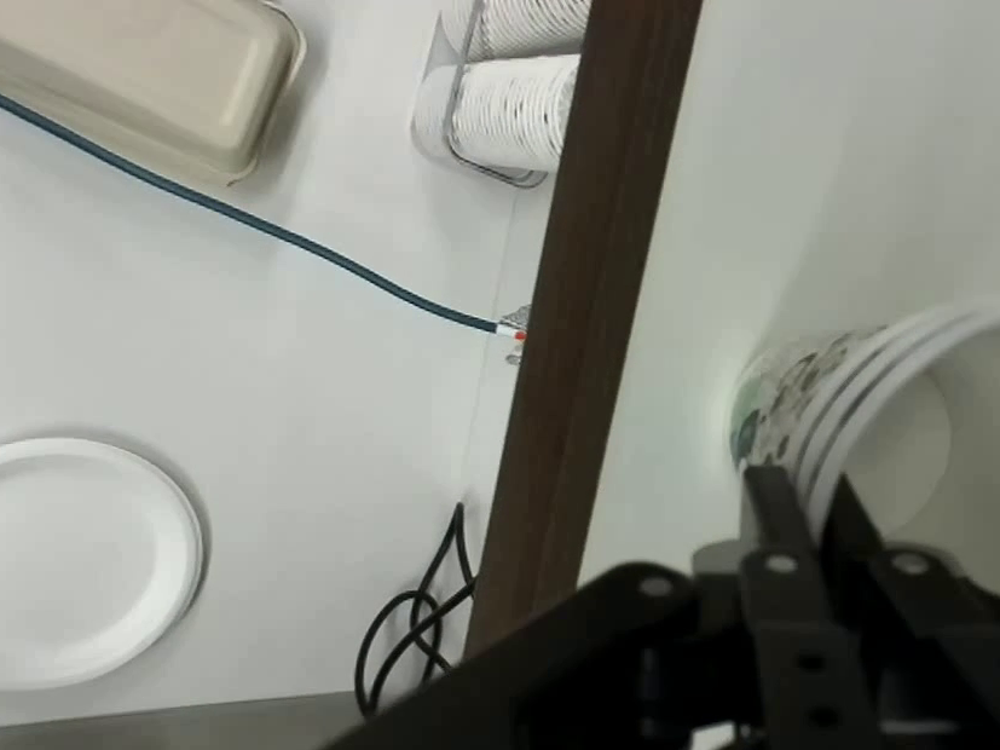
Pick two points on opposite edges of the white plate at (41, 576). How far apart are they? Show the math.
Real size ≈ 22.2 cm
Edge pixels: (43, 439), (43, 687)
Size in pixels = 687 - 439 = 248 px
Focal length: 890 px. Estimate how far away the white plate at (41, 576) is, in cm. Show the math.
Depth = focal length * real size / size in pixels = 890 * 22.2 / 248 = 79.7 cm
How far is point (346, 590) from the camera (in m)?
0.948
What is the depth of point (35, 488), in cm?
74.5
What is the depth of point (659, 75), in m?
0.253
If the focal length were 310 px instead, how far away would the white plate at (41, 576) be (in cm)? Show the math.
Depth = focal length * real size / size in pixels = 310 * 22.2 / 248 = 27.8 cm
